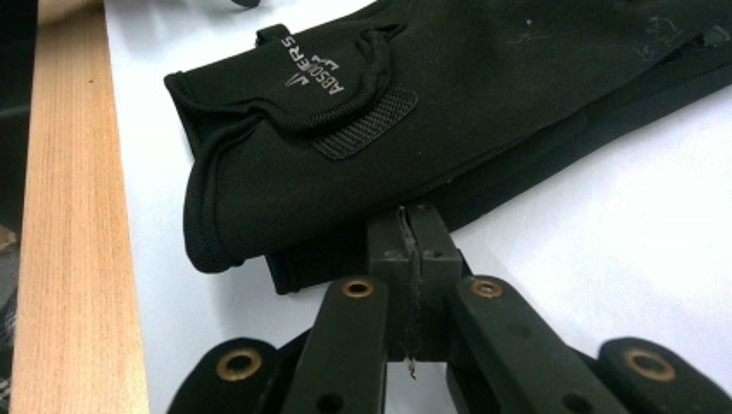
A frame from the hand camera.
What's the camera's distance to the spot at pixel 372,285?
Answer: 7.4 cm
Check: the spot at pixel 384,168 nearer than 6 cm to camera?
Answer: No
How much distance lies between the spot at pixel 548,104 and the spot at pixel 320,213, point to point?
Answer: 8.3 cm
